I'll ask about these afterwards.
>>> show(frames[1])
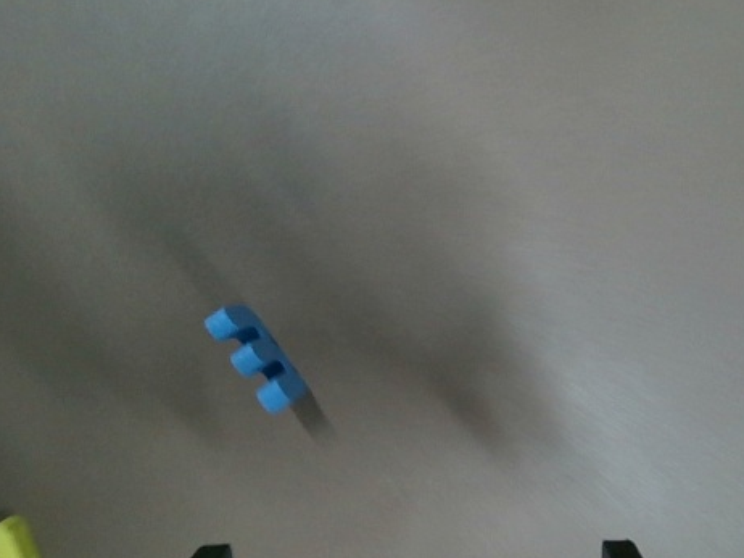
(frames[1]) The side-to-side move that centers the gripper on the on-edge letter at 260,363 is 5.0 cm to the left.
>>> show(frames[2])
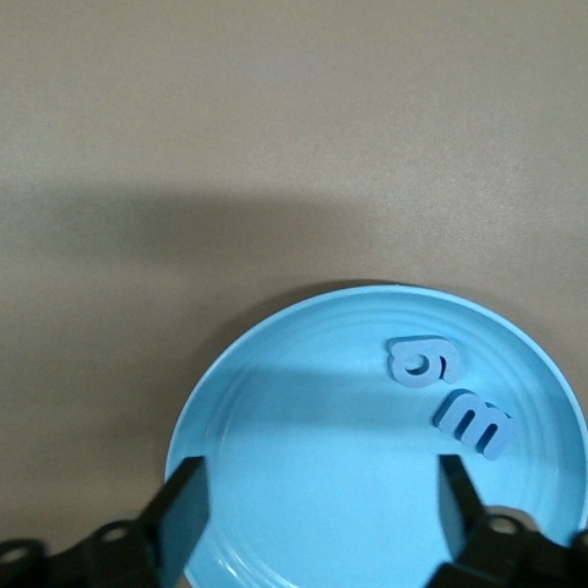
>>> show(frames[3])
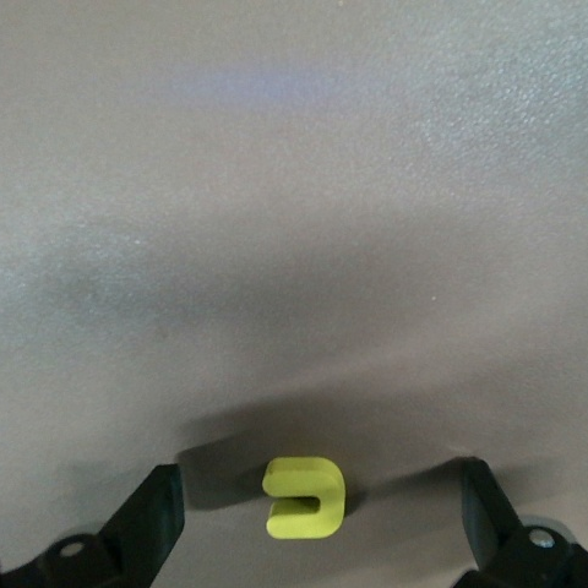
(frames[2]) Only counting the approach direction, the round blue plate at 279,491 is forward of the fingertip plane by 6.6 cm.
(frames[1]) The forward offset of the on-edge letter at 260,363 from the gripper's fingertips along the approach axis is 3.2 cm.
